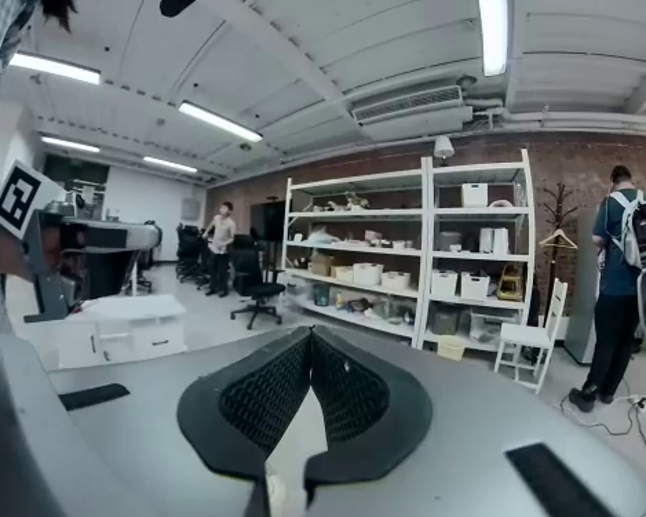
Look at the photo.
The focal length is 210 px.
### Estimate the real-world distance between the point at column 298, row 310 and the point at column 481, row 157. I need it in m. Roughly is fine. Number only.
3.2

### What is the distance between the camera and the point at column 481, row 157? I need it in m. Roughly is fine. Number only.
2.0

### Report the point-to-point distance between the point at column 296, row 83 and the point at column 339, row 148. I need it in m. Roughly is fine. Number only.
1.3

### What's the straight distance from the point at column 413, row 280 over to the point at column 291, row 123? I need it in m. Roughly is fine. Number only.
2.9

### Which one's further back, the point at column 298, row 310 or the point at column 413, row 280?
point at column 298, row 310

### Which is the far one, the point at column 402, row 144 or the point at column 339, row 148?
point at column 339, row 148

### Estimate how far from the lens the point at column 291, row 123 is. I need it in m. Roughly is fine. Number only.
2.8

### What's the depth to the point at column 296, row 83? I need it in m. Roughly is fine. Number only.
1.9

